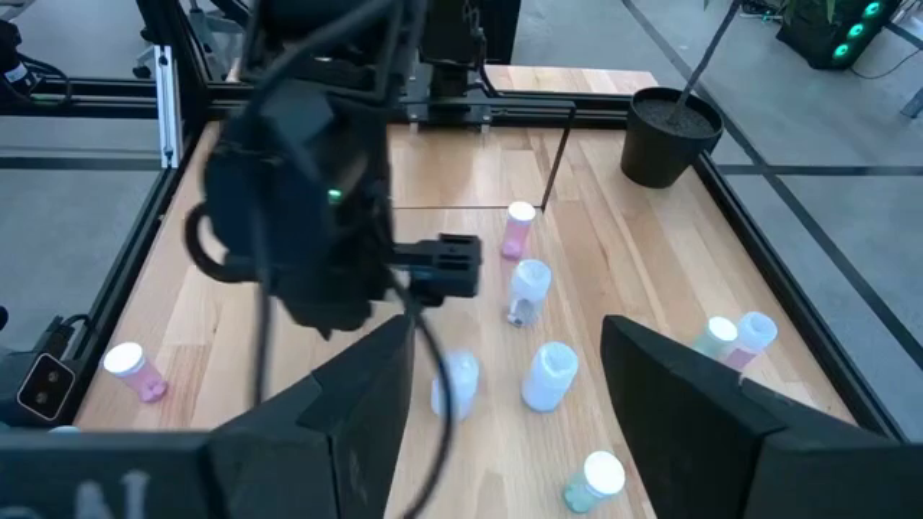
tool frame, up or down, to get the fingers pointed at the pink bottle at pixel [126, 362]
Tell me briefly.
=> The gripper should go down.
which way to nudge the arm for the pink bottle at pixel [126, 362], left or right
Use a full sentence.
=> With the gripper as reference, the pink bottle at pixel [126, 362] sits to the left.
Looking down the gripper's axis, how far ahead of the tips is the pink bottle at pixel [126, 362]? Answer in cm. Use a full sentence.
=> For the fingertips to be even with the pink bottle at pixel [126, 362], the arm must advance 21.4 centimeters.
